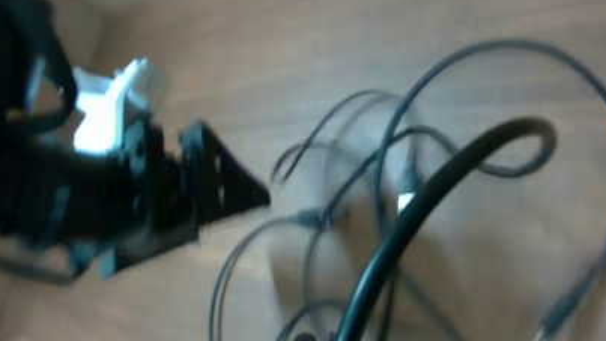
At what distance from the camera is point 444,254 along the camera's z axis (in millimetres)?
312

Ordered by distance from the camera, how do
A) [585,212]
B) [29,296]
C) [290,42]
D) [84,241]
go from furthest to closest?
1. [29,296]
2. [290,42]
3. [84,241]
4. [585,212]

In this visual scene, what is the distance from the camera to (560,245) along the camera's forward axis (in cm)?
26.6

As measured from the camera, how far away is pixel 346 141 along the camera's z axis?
1.319 feet

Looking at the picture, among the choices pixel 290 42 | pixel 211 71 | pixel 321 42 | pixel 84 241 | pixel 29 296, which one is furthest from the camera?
pixel 29 296

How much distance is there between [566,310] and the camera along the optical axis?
254 millimetres

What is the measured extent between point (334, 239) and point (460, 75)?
15.5 centimetres

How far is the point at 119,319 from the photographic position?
0.555 m

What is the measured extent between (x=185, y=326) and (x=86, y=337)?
195 mm

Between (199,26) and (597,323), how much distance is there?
56.2cm

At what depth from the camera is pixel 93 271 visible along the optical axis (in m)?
0.632

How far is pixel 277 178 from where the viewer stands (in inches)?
17.61

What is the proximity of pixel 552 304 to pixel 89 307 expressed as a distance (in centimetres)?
54.2

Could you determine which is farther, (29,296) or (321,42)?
(29,296)

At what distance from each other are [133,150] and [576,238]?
258 mm

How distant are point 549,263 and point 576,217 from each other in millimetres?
30

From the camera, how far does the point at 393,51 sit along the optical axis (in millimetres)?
399

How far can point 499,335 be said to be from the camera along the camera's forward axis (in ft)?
0.895

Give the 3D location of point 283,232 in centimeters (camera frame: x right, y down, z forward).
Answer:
(-1.6, 5.3, 42.1)

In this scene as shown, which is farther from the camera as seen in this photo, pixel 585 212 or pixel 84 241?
pixel 84 241

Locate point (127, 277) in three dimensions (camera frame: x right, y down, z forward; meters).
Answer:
(-0.202, 0.124, 0.573)

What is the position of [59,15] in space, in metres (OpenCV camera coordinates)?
(-0.414, -0.264, 0.854)

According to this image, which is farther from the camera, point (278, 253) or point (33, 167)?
point (278, 253)
